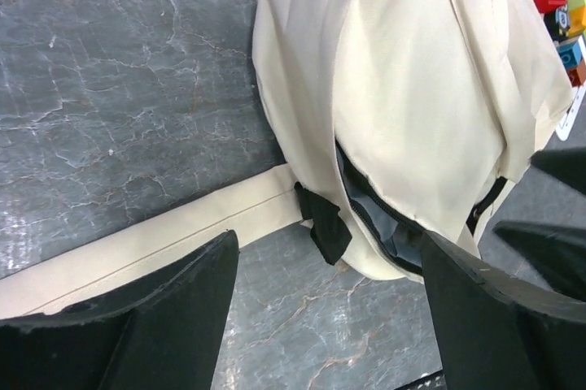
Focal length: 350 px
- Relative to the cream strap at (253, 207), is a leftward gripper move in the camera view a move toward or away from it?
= toward
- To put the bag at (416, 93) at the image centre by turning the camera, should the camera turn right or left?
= right
